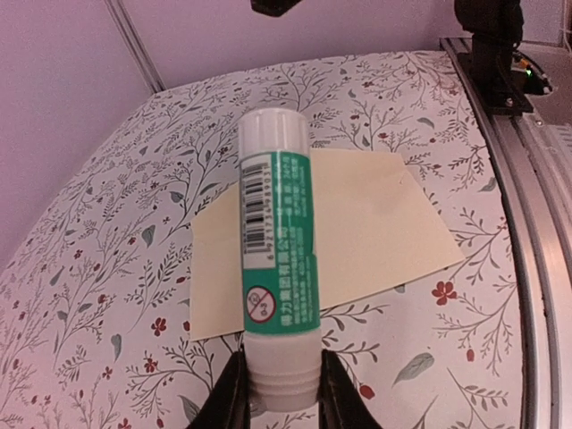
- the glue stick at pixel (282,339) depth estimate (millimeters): 76
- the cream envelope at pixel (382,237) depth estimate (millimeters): 235
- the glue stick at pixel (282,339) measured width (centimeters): 2.1
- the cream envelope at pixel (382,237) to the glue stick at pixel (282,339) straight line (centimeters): 17.8
